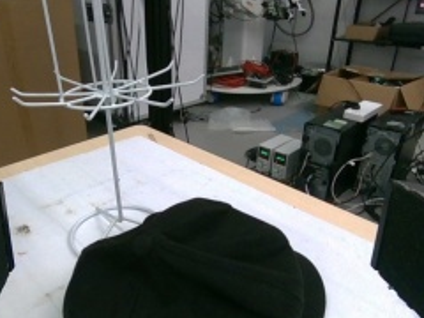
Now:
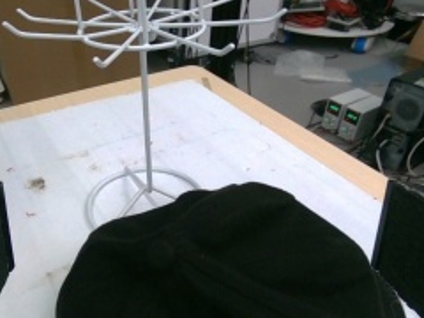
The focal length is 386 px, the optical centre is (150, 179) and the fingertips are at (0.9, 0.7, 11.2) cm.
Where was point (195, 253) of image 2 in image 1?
[166, 241]
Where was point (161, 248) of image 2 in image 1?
[142, 240]
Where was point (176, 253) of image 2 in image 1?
[153, 242]
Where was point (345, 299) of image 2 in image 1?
[273, 261]
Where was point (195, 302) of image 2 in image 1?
[170, 276]
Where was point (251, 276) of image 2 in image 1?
[207, 252]
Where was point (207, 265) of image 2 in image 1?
[175, 247]
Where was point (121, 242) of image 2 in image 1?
[110, 245]
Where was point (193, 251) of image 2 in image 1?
[165, 240]
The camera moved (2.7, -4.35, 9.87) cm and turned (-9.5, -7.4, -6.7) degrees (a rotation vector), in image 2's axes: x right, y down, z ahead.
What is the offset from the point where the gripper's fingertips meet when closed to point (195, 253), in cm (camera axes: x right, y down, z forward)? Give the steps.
Same point in image 1: (166, 241)
Lens distortion: small
Corrected for the turn = (166, 241) rotated by (9.5, 7.4, 6.7) degrees = (212, 181)
Shift in y = 181 - 253 = -72 px
Pixels from centre = 181 - 179 = 2 px
Depth = (focal length × move down - pixels from centre × move ahead) / shift = (386 × (-4.35) - 2 × 9.87) / (-72) = (-1679.1 - 19.74) / (-72) = -1698.84 / (-72) = 23.6 cm
Right of the camera = (x - centre x) × depth / focal length = (195 - 150) × 23.6 / 386 = 2.8 cm
Down from the camera = (y - centre y) × depth / focal length = (253 - 179) × 23.6 / 386 = 4.5 cm
Offset = (right, down, depth) - fingertips = (2.8, 4.5, 23.6) - (0.9, 0.7, 11.2) = (1.9, 3.8, 12.4) cm
If I closed now, would that point be between the fingertips? no
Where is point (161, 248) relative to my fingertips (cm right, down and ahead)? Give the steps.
Same point in image 1: (142, 240)
Lens distortion: small
Corrected for the turn = (142, 240) rotated by (9.5, 7.4, 6.7) degrees = (189, 177)
Shift in y = 177 - 248 = -71 px
Pixels from centre = 177 - 179 = -2 px
Depth = (focal length × move down - pixels from centre × move ahead) / shift = (386 × (-4.35) - (-2) × 9.87) / (-71) = (-1679.1 - (-19.74)) / (-71) = -1659.36 / (-71) = 23.4 cm
Right of the camera = (x - centre x) × depth / focal length = (161 - 150) × 23.4 / 386 = 0.7 cm
Down from the camera = (y - centre y) × depth / focal length = (248 - 179) × 23.4 / 386 = 4.2 cm
Offset = (right, down, depth) - fingertips = (0.7, 4.2, 23.4) - (0.9, 0.7, 11.2) = (-0.2, 3.5, 12.2) cm
If I closed now, would that point be between the fingertips? no
